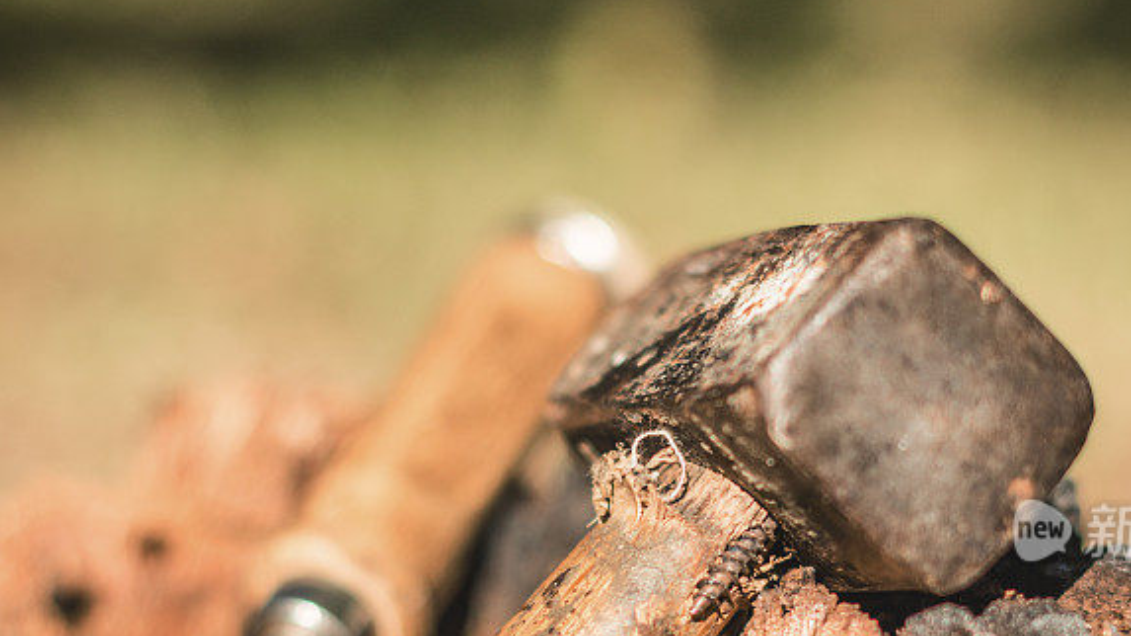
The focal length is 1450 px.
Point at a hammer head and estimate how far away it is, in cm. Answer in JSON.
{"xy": [845, 394], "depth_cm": 20.4}
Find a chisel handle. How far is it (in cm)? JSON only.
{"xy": [451, 429], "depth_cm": 34.0}
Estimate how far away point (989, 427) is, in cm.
20.9
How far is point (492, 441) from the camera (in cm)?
34.4
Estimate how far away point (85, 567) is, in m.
0.34
